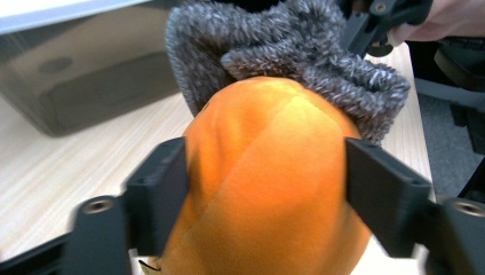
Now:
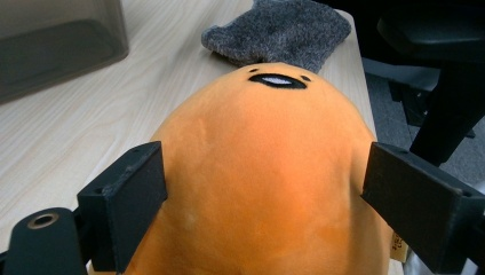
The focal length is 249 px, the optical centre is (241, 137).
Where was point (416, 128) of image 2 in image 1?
[483, 157]
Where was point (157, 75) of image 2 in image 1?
hidden
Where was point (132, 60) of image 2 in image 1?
hidden
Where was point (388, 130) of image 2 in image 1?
[448, 157]
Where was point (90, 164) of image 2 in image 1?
hidden
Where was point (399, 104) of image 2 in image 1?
[464, 130]
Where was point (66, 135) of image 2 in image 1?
[150, 150]
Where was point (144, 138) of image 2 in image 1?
hidden
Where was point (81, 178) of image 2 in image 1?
hidden
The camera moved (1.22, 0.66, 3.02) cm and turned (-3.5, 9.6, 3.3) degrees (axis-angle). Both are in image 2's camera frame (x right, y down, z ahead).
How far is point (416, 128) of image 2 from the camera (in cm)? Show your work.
Same point in image 1: (483, 157)
Lens distortion: small
Corrected for the turn = (483, 157) rotated by (3.5, -9.6, -3.3) degrees = (413, 129)
Parallax in x = 413 − 416 = -3 px, too small to triangulate
Estimated depth ≈ 112.3 cm
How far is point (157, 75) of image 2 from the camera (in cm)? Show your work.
Same point in image 1: hidden, so can't triangulate
Estimated depth ≈ 26.8 cm
